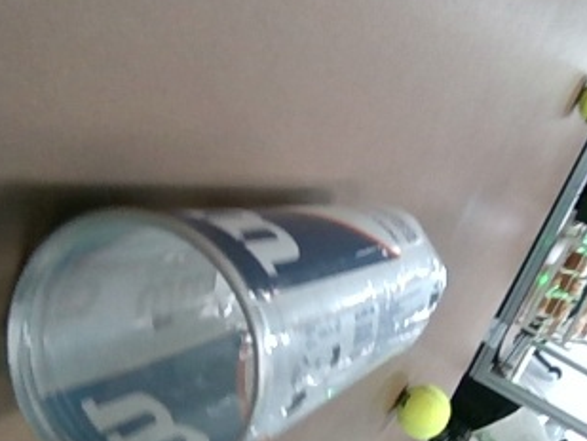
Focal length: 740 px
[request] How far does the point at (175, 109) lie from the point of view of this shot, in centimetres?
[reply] 22.9 centimetres.
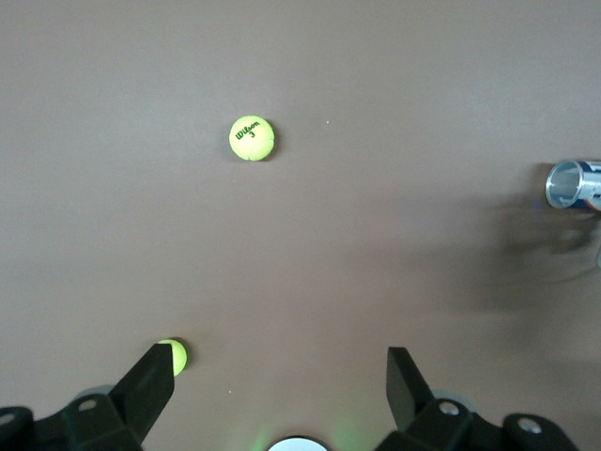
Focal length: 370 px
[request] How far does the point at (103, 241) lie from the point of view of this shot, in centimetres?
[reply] 65.2 centimetres.
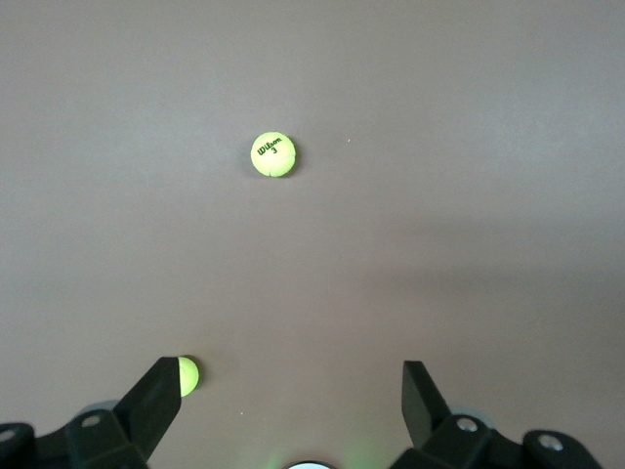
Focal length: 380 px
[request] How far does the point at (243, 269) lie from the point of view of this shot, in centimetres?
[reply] 66.3 centimetres.
